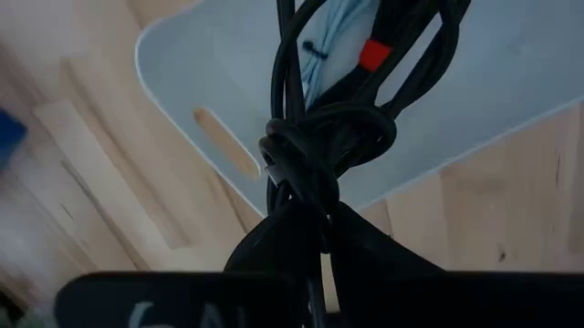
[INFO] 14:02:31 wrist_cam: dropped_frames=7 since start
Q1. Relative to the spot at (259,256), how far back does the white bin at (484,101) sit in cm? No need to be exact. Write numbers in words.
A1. fourteen centimetres

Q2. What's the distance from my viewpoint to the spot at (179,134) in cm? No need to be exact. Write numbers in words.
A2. twenty-five centimetres

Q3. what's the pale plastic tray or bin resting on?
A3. It is on a wooden surface.

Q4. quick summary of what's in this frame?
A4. A gripper holds a knotted bundle of black cable above a pale plastic tray or bin on a wooden surface, with a light blue cable also visible.

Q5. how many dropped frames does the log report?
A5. The log reports 7 dropped frames.

